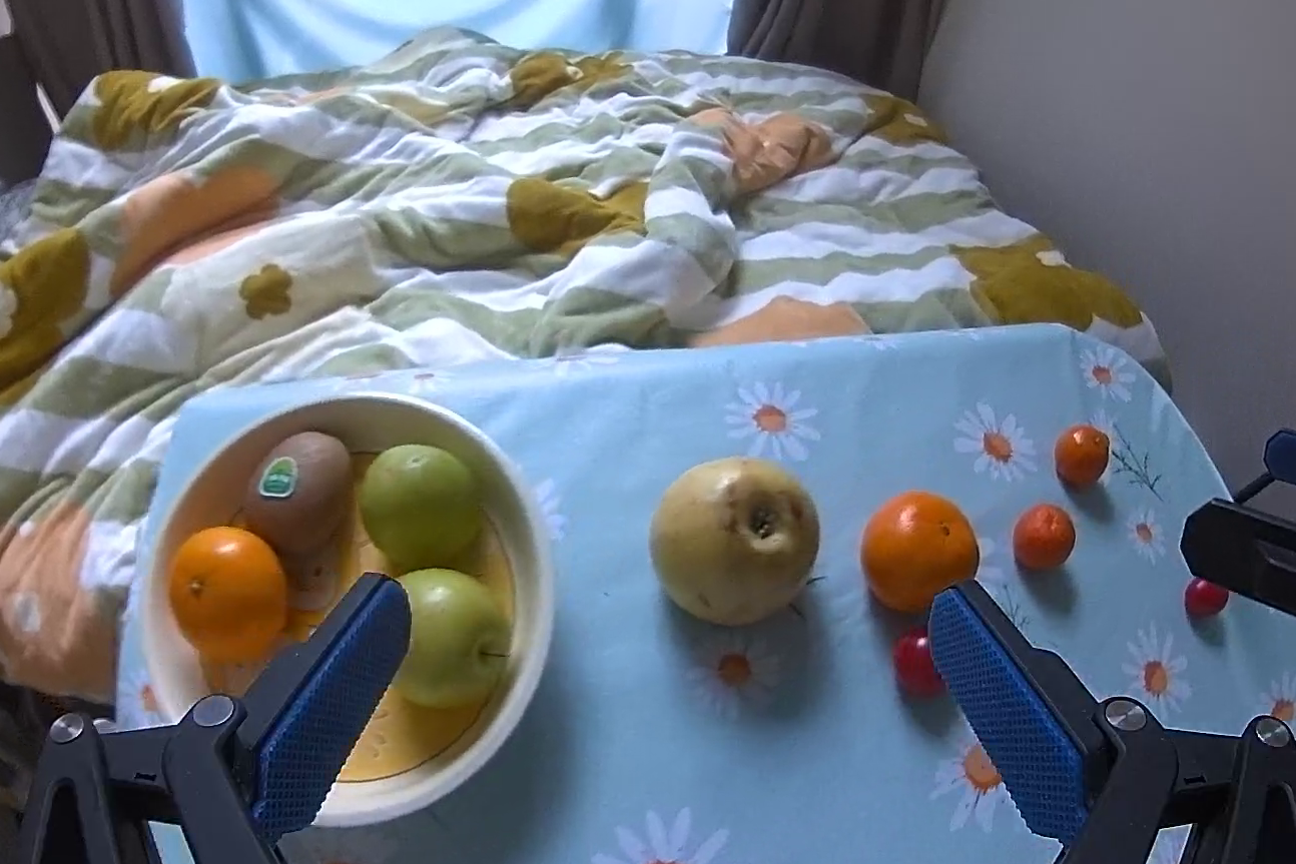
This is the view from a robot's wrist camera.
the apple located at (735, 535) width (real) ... 2.6 inches
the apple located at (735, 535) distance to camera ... 9.0 inches
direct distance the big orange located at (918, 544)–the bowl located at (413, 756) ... 9.0 inches
